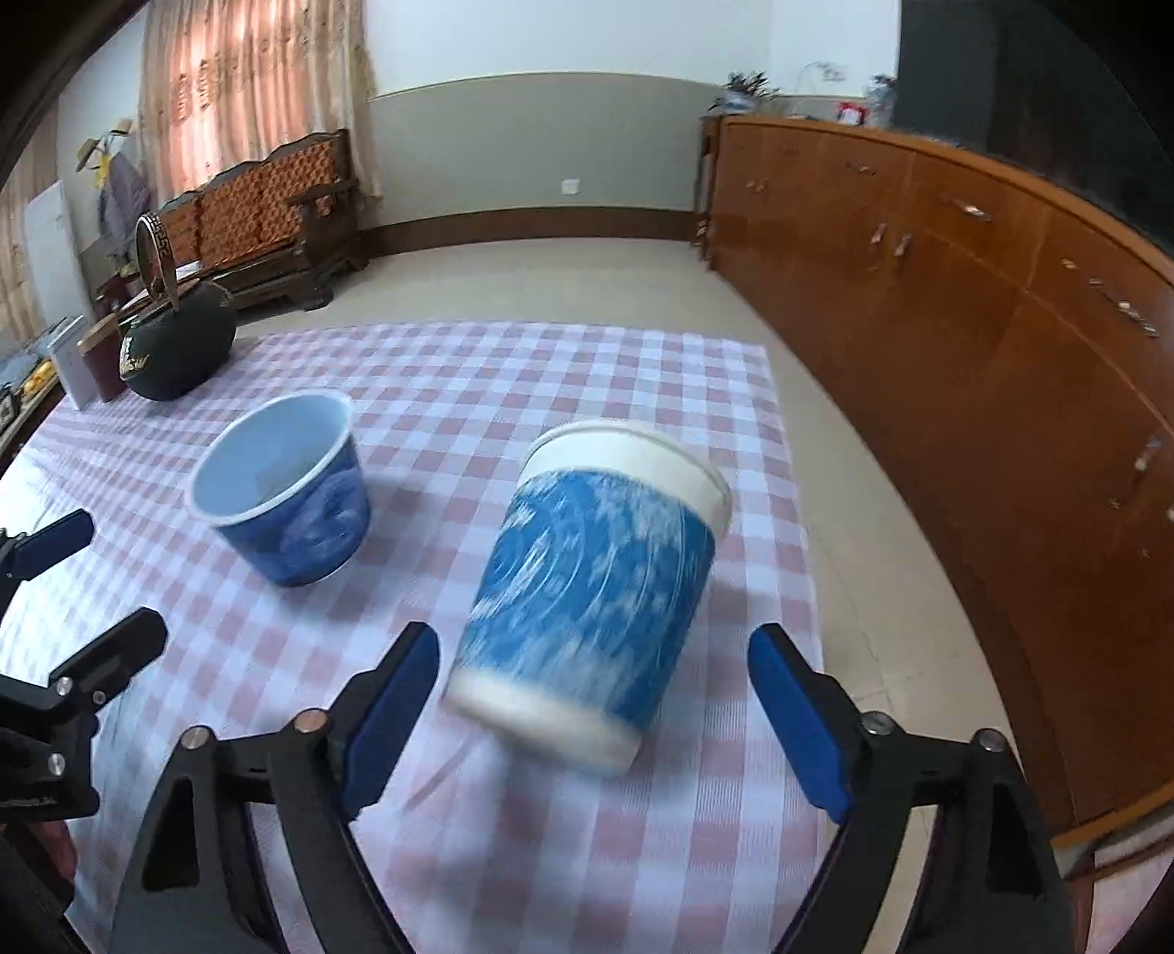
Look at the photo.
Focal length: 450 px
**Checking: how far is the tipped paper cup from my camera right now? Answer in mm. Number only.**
102

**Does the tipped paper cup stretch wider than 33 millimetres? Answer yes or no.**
yes

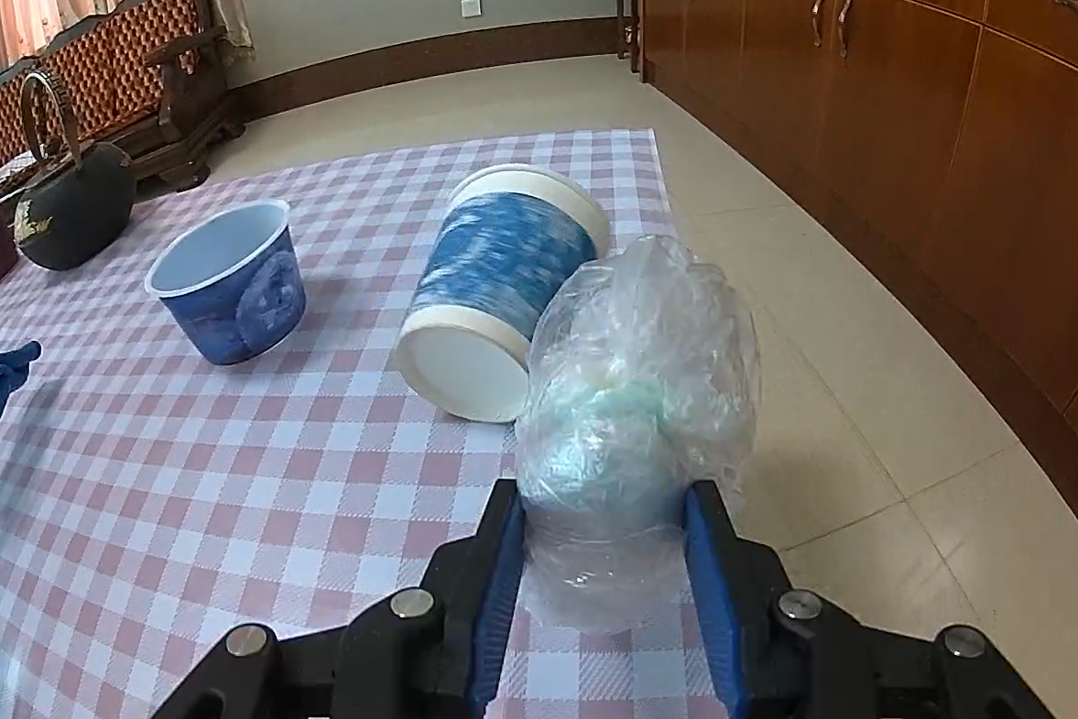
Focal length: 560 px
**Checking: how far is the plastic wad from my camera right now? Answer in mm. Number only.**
118

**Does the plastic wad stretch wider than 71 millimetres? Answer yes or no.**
no

